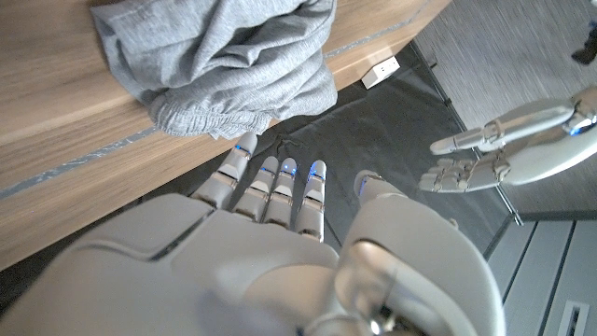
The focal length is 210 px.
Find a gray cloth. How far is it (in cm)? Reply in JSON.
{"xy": [216, 60], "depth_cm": 20.0}
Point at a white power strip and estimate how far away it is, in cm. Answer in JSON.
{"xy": [386, 68], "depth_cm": 82.7}
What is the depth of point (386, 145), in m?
0.80
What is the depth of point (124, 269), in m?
0.05
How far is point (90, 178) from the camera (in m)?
0.29
